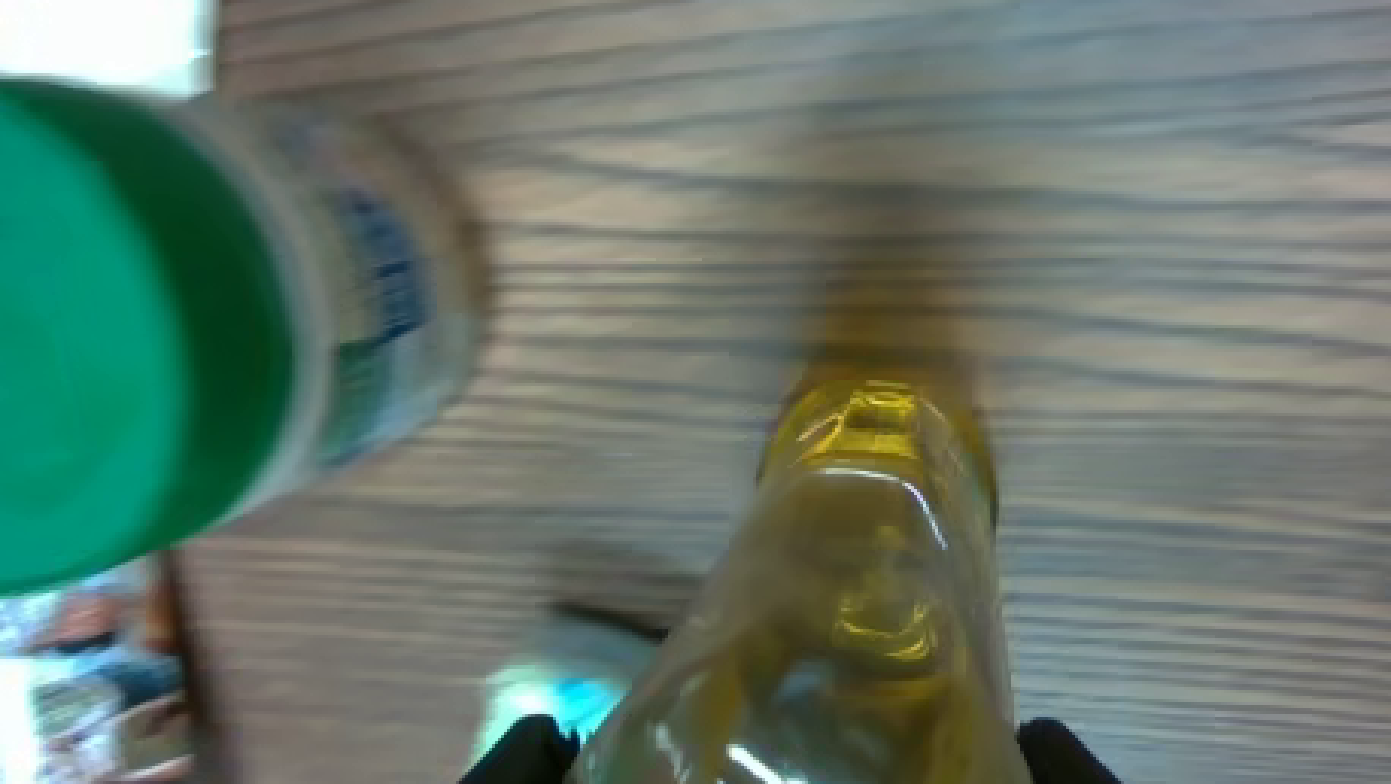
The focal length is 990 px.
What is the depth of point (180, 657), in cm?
22.4
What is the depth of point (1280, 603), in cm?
19.2
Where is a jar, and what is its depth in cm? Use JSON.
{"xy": [168, 281], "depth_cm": 11.6}
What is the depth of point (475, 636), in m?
0.214
